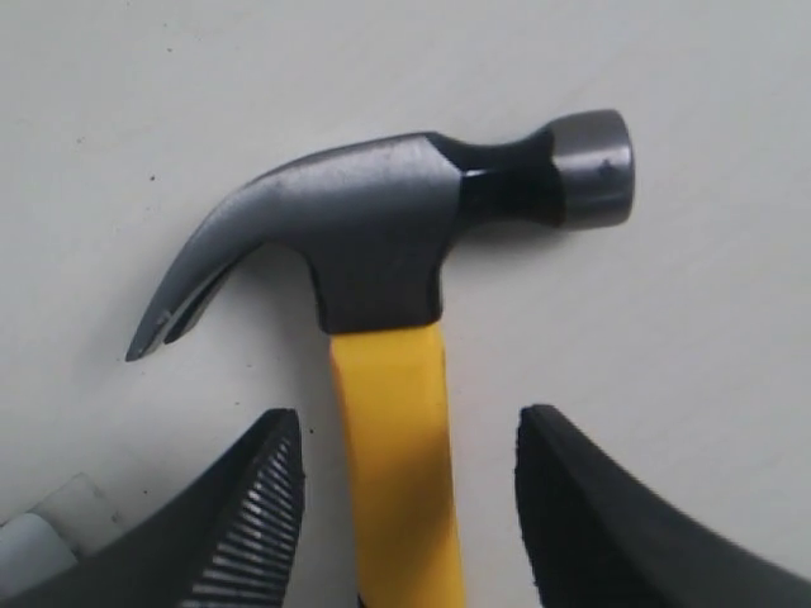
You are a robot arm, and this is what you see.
1. Measured only along the gripper's pointing direction, how far away from the fingertips is the hammer?
18 mm
2. Please state the horizontal and vertical adjustment that aligns the gripper's axis with the hammer.
7 mm left / 44 mm up
